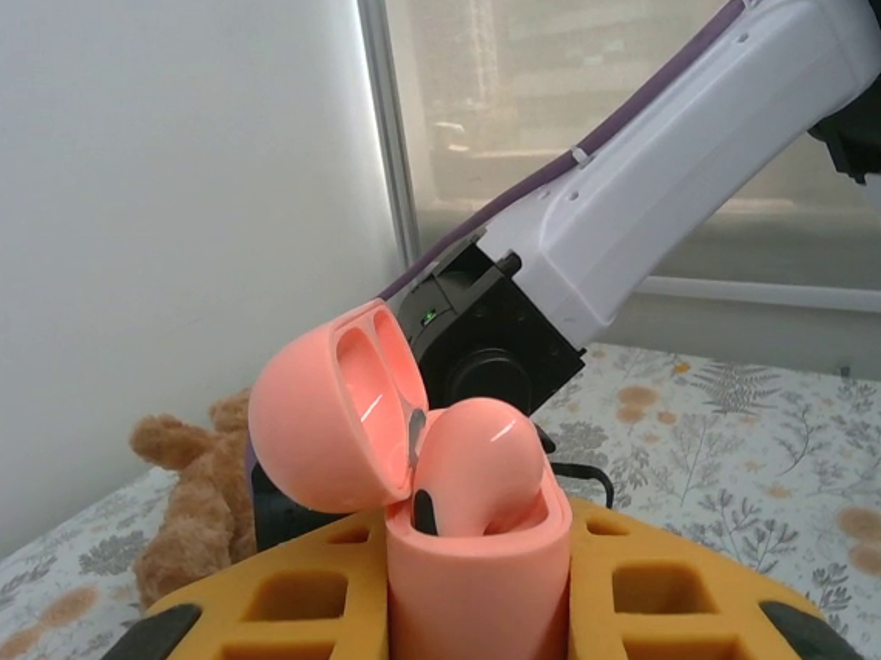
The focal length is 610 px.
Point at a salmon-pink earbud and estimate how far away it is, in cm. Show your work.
Pixel: (480, 463)
Endpoints: (415, 467), (542, 467)
Size in the image = 542 - 415 = 127 px
True size ≈ 1.5 cm
Distance = focal length · true size / size in the image = 610 · 1.5 / 127 = 7.2 cm
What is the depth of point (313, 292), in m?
0.93
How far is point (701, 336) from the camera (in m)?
0.89
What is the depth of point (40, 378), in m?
0.63
